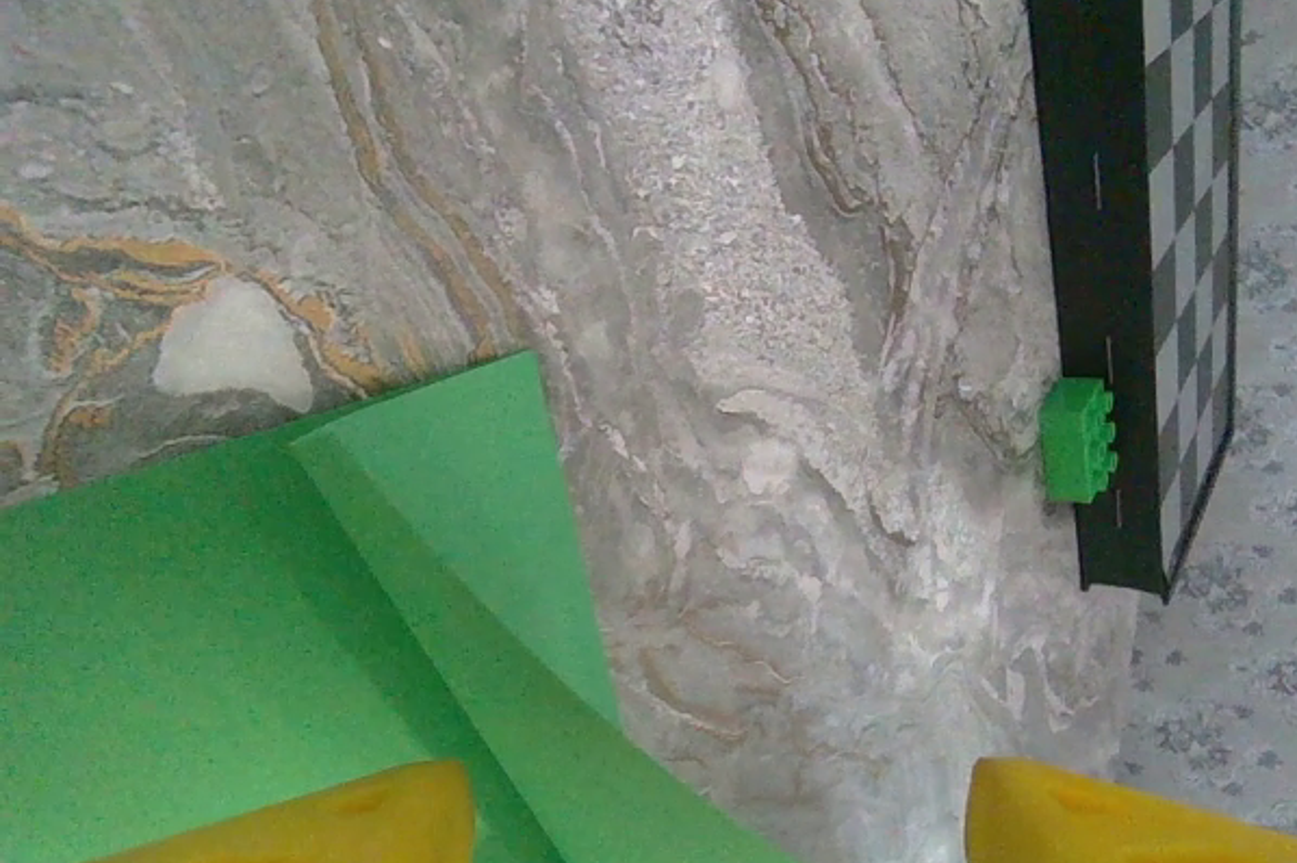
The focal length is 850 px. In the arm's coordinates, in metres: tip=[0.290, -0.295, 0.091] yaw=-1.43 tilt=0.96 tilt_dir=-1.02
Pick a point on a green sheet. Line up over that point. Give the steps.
Green sheet: at (209, 660)
Where the gripper would land: (366, 678)
Error right in the picture ≈ -0.022 m
Error up in the picture ≈ 0.008 m
Picture right, in the arm's axes = (cos(yaw), sin(yaw)) = (cos(-1.43), sin(-1.43)) = (0.140, -0.990)
Picture up, in the arm's axes = (-sin(yaw), cos(yaw)) = (0.990, 0.140)
Move = error right × picture right + error up × picture up = -0.022 × (0.140, -0.990) + 0.008 × (0.990, 0.140) = (0.005, 0.023) m
Goal = tip + move = (0.290, -0.295) + (0.005, 0.023) = (0.295, -0.272) m
Distance to move = √(0.005² + 0.023²) = 0.024 m
Lined up before the move (within 0.02 m)? 0.024 ≥ 0.02, so no
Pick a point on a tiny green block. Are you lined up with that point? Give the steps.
Tiny green block: at (1076, 428)
Where the gripper would land: (366, 678)
Error right in the picture ≈ 0.324 m
Error up in the picture ≈ 0.030 m
Picture right, in the arm's axes = (cos(yaw), sin(yaw)) = (cos(-1.43), sin(-1.43)) = (0.140, -0.990)
Picture up, in the arm's axes = (-sin(yaw), cos(yaw)) = (0.990, 0.140)
Move = error right × picture right + error up × picture up = 0.324 × (0.140, -0.990) + 0.030 × (0.990, 0.140) = (0.075, -0.317) m
Goal = tip + move = (0.290, -0.295) + (0.075, -0.317) = (0.365, -0.612) m
Distance to move = √(0.075² + (-0.317)²) = 0.326 m
Lined up (within 0.02 m)? 0.326 ≥ 0.02, so no
